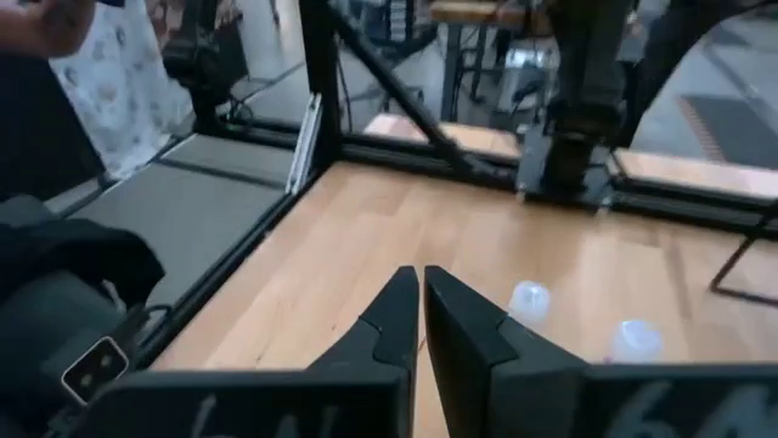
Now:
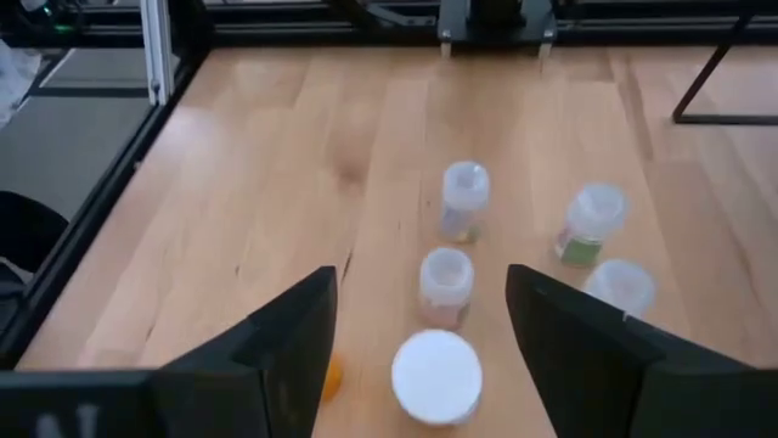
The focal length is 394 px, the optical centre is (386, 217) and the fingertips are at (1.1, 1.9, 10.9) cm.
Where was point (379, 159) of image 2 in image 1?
[459, 270]
